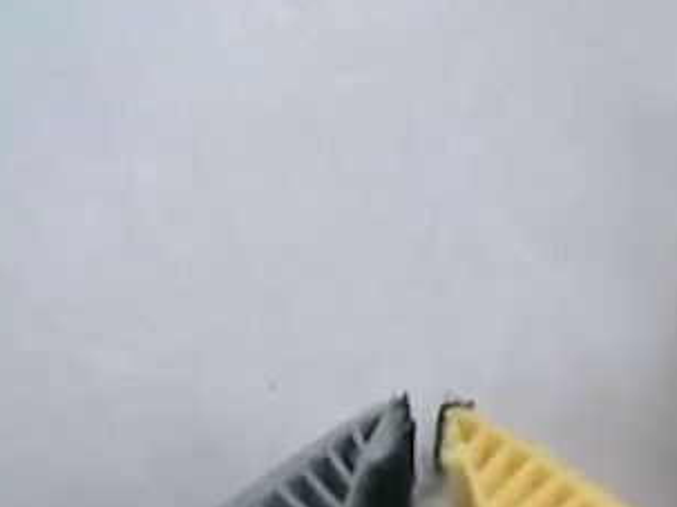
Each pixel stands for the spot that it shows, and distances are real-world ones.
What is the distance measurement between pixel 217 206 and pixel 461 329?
0.100 meters

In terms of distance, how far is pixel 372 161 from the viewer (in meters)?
0.360

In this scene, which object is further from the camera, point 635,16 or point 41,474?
point 635,16

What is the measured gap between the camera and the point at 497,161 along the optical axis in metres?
0.351

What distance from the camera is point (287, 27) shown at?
41.9cm

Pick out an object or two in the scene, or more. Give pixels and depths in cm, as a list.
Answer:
- bare tabletop [191,92]: 39.8 cm

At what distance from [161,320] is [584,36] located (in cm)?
19.6

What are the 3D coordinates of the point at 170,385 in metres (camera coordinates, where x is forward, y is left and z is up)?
(0.308, 0.049, -0.039)

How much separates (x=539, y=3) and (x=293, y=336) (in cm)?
18.6

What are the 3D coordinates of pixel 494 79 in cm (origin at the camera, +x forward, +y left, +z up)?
(37.9, -5.9, 6.7)

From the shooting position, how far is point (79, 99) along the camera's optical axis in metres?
0.404

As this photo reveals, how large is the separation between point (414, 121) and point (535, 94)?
0.153 feet

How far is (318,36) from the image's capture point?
0.412 meters

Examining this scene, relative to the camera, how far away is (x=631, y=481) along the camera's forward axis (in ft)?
0.858

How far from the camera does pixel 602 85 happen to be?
36.9 centimetres

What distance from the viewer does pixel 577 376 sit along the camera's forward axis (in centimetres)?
28.8
